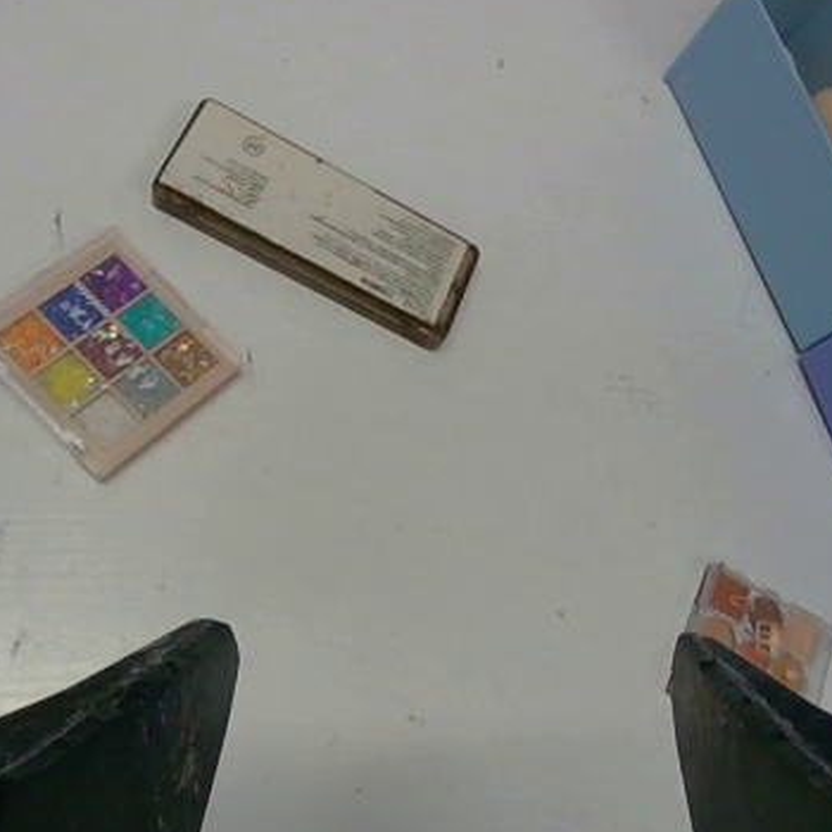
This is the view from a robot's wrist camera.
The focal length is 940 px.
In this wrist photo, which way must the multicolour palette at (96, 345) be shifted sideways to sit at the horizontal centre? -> right
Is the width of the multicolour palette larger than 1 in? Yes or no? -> yes
